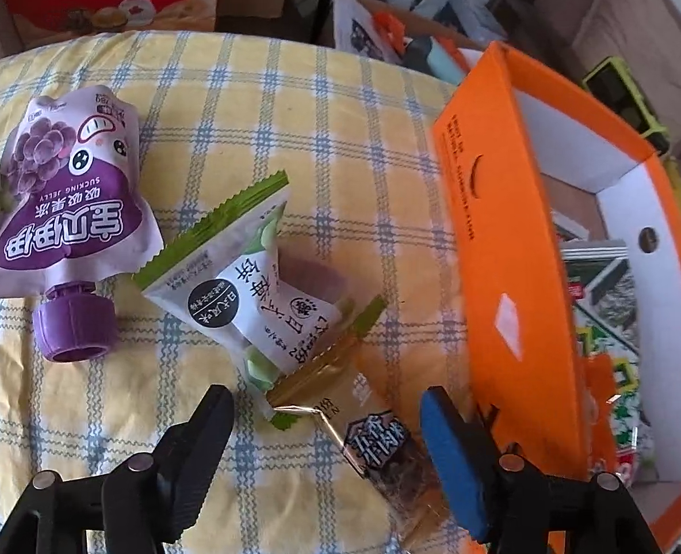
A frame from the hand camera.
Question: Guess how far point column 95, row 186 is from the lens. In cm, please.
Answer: The depth is 11.0 cm.

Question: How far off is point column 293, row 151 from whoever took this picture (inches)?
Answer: Point column 293, row 151 sits about 6.4 in away.

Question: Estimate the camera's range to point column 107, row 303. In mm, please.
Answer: I'd estimate 100 mm.

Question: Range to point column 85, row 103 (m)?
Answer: It's roughly 0.110 m from the lens.

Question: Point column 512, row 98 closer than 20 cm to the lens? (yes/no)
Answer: yes

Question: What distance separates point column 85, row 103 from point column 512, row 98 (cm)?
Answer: About 17.7 cm, straight-line.

